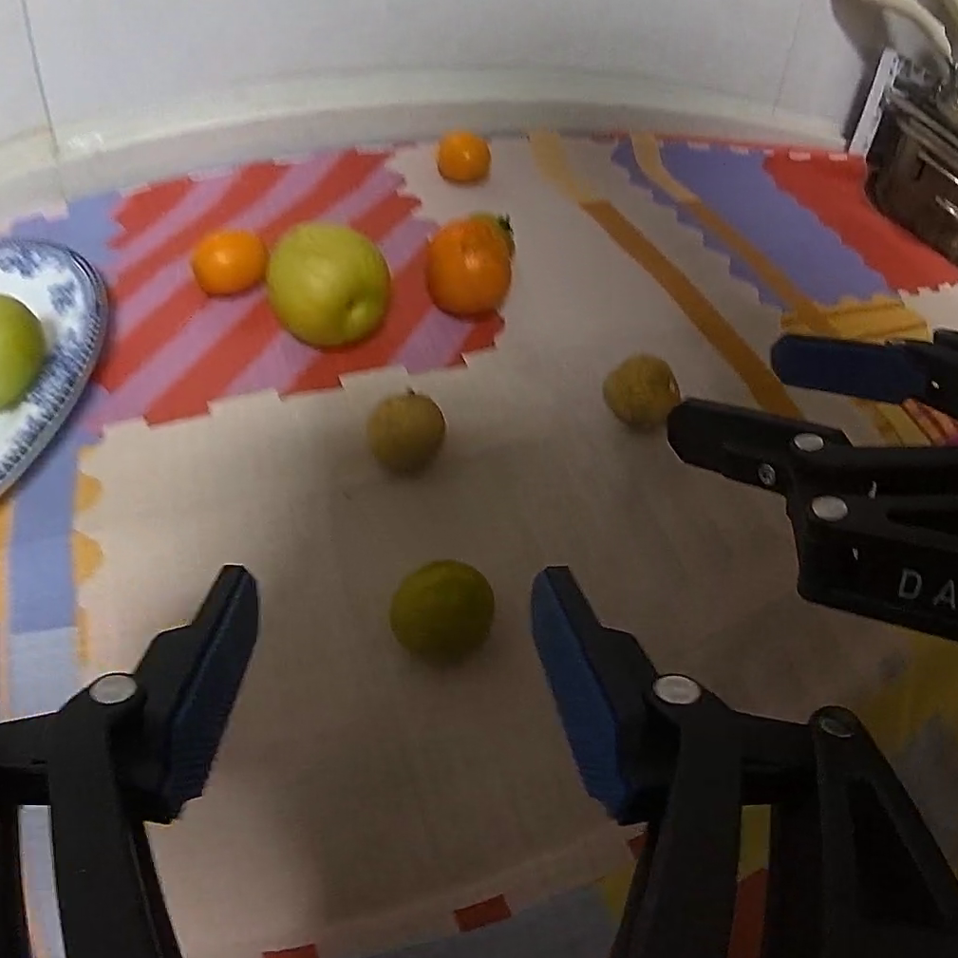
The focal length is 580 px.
Distance from the green apple @ (329, 278) to the green fruit @ (445, 604)?
1. 0.263 m 2. 0.124 m
2.
How wide is the green fruit @ (445, 604), for grasping purposes?
1. 0.014 m 2. 0.027 m
2.
Which is closest to the camera between the small orange @ (229, 261) and the green apple @ (329, 278)?
1. the green apple 2. the small orange
1.
